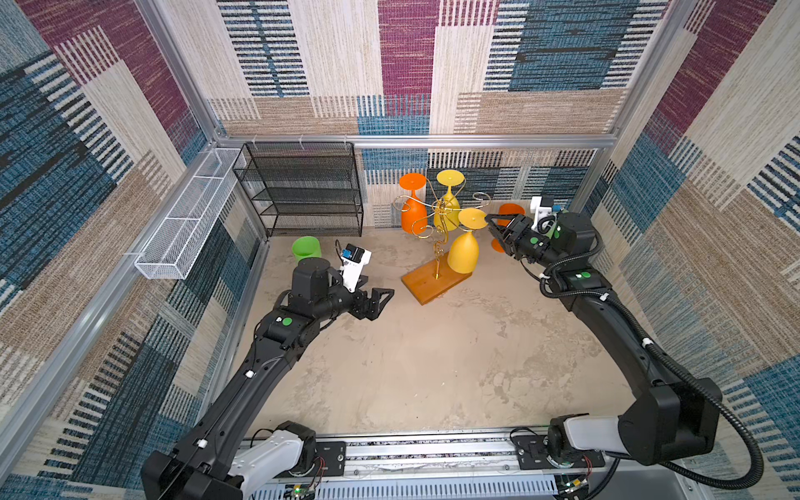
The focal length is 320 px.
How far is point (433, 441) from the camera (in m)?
0.78
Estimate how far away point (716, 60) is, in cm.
67.2
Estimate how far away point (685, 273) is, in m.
0.75
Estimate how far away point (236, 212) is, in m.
1.08
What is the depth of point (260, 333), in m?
0.51
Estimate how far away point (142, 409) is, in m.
0.68
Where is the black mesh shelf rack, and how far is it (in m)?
(298, 189), 1.130 m
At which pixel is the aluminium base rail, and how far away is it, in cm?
(470, 467), 73.9 cm
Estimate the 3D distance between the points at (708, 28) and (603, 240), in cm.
58.1
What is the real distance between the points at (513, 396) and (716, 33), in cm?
94.0
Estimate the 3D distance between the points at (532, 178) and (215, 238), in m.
1.07
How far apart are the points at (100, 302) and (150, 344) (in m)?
0.18
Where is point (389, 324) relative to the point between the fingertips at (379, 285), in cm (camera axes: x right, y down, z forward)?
1.3, 14.0, 24.2
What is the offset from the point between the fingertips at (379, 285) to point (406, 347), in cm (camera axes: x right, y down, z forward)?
6.4, 20.0, 19.9
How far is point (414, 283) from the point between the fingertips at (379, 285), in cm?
33.3
